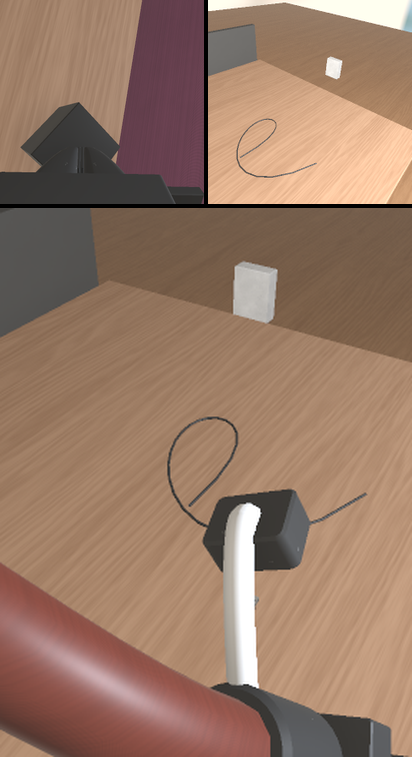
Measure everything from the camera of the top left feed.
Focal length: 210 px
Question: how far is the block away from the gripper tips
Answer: 1.9 centimeters

